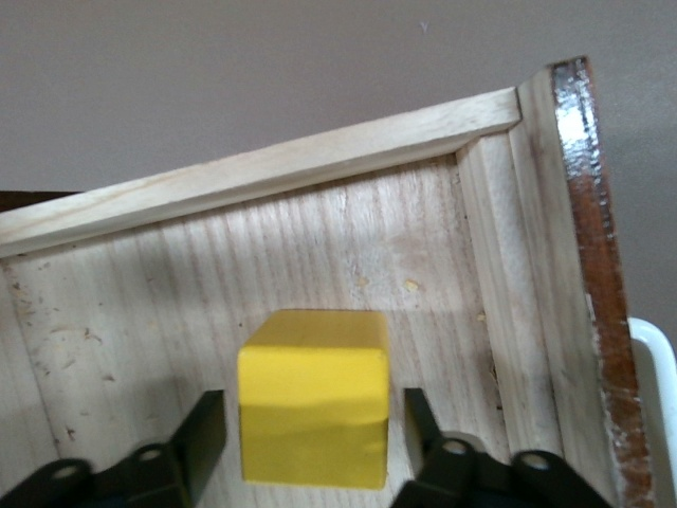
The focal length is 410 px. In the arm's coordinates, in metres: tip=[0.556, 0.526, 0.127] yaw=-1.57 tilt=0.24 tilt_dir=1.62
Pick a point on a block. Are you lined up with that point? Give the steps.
Block: pixel (313, 365)
Going straight down, the gripper lands at: (314, 404)
Gap right in the picture ~ 0.008 m
Gap up in the picture ~ 0.028 m
Picture right, in the arm's axes = (cos(yaw), sin(yaw)) = (cos(-1.57), sin(-1.57)) = (0.001, -1.000)
Picture up, in the arm's axes = (-sin(yaw), cos(yaw)) = (1.000, 0.001)
Move = gap right * picture right + gap up * picture up = 0.008 * (0.001, -1.000) + 0.028 * (1.000, 0.001) = (0.028, -0.008) m
Target = tip + move = (0.556, 0.526) + (0.028, -0.008) = (0.584, 0.518) m
Length of the move = sqrt(0.028**2 + (-0.008)**2) = 0.029 m
Lined up (within 0.02 m)? 0.029 >= 0.02, so no
